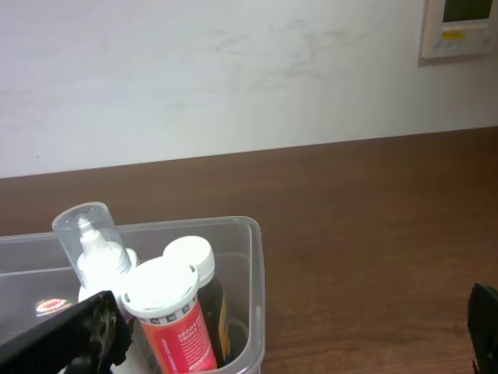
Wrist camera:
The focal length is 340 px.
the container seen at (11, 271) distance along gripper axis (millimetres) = 142
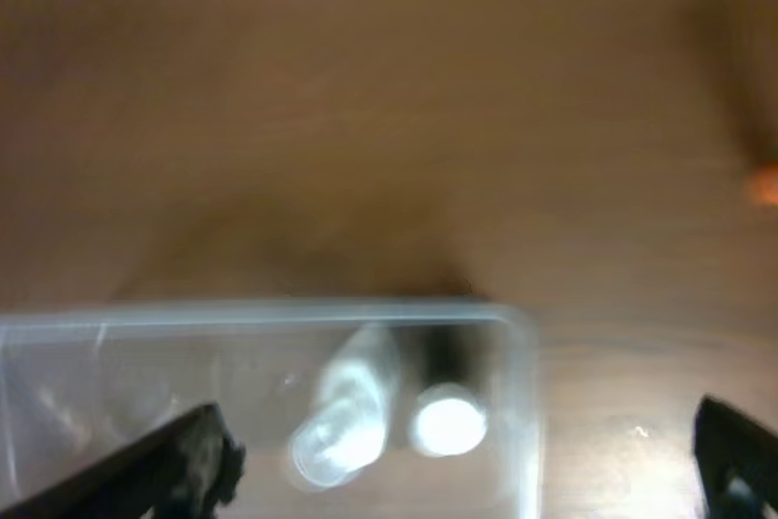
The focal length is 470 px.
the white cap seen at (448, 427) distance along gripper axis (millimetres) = 107
